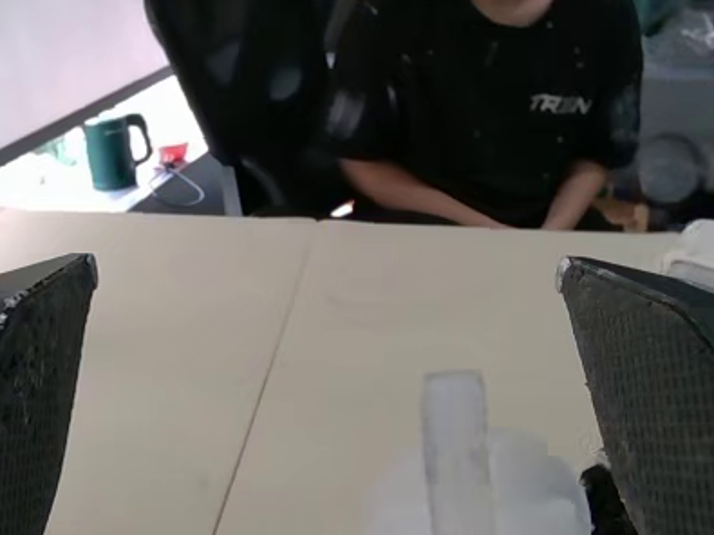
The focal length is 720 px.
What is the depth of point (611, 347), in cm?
9.0
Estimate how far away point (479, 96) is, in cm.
93.5
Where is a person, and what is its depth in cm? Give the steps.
Position in the image: (503, 62)
Edge pixels: (369, 5), (634, 12)
Span in the image = sqrt((634 - 369)^2 + (12 - 5)^2) = 265 px
Actual span: about 34.4 cm
Depth = focal length * actual span / span in the image = 720 * 34.4 / 265 = 93.5 cm
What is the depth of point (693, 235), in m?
0.175
